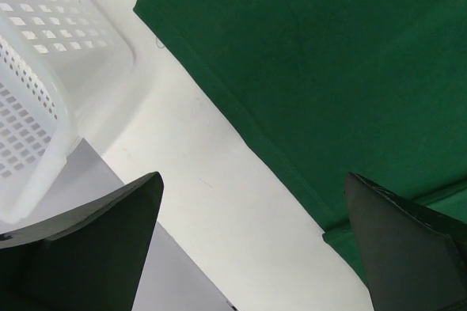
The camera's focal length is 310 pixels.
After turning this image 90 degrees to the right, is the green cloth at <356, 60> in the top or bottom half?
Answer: bottom
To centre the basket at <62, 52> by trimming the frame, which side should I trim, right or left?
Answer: right
